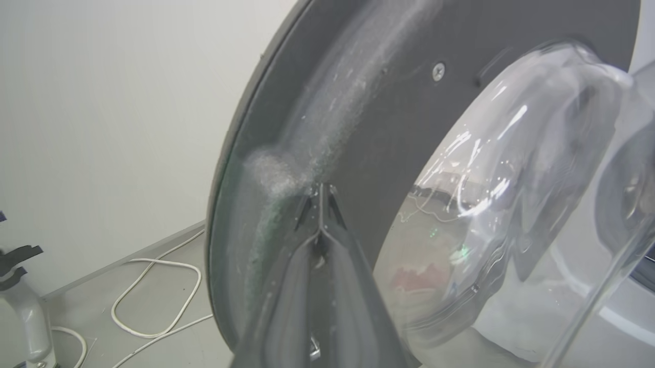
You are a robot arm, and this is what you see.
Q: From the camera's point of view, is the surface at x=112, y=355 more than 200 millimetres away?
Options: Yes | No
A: Yes
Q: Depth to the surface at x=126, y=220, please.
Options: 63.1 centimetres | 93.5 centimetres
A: 63.1 centimetres
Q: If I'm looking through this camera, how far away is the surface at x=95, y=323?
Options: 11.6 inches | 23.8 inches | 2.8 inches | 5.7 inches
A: 23.8 inches
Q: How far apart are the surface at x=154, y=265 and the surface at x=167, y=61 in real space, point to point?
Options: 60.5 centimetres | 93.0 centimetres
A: 60.5 centimetres
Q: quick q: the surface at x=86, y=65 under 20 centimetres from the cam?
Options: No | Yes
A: No
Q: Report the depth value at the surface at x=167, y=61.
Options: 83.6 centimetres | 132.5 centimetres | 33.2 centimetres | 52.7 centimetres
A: 52.7 centimetres
